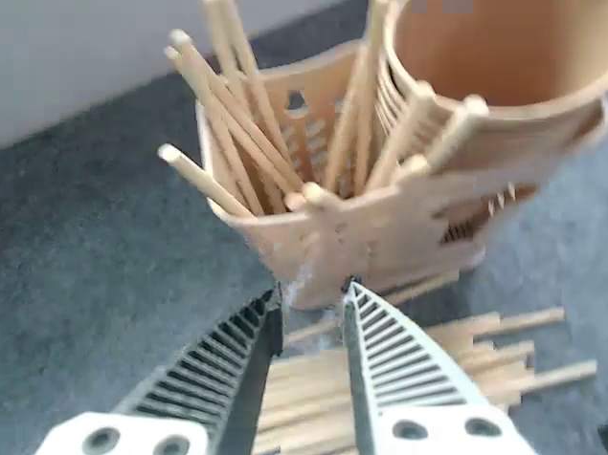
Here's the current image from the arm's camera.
The basket near <382, 236>: more than 30 cm from the lens or not? Answer yes or no.
No.

I'm wondering how far the basket near <382, 236> is from pixel <192, 363>. (Unit: cm) Answer in a sentence.
The segment joining pixel <192, 363> and the basket near <382, 236> has a length of 12.4 cm.

Next, the distance between pixel <56, 108> and pixel <482, 163>. (Unit: cm) Answer in a sentence.
The real-world distance between pixel <56, 108> and pixel <482, 163> is approximately 37.0 cm.

What's the distance from my viewpoint to pixel <25, 440>? (Unit: cm) Answer in a sentence.
The distance between the lens and pixel <25, 440> is 29.0 cm.

